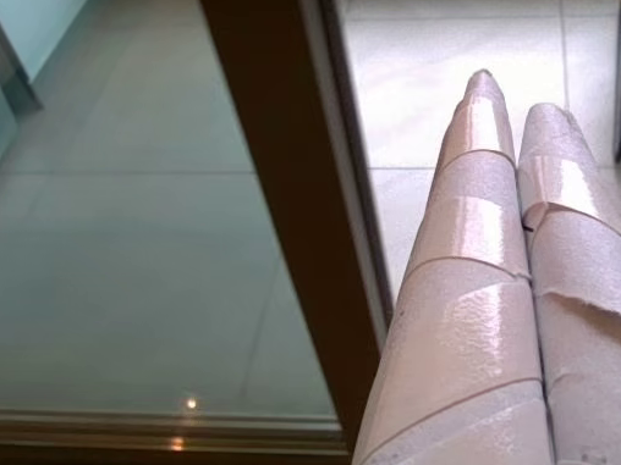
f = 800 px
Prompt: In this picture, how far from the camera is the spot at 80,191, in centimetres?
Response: 86.0 centimetres

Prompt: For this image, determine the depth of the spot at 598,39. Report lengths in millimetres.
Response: 1920 millimetres

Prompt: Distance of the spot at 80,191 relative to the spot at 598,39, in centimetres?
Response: 149.4 centimetres

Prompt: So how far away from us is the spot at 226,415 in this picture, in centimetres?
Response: 120.2 centimetres

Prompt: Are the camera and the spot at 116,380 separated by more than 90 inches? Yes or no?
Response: no

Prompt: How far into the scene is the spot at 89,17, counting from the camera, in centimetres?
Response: 67.8 centimetres

